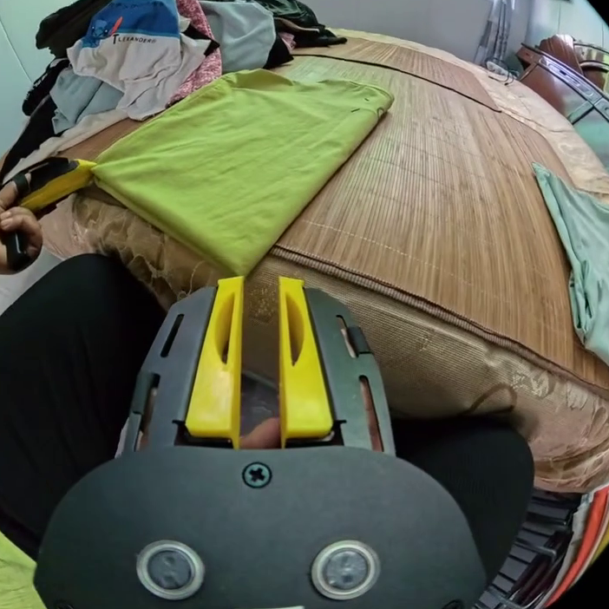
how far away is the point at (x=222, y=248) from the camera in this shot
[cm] 19.6
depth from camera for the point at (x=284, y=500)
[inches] 1.7
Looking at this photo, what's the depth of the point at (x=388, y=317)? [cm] 19.6
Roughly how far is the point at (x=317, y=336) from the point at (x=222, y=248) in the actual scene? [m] 0.144
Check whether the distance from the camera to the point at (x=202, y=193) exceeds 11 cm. Yes.
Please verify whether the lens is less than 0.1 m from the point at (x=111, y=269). No.
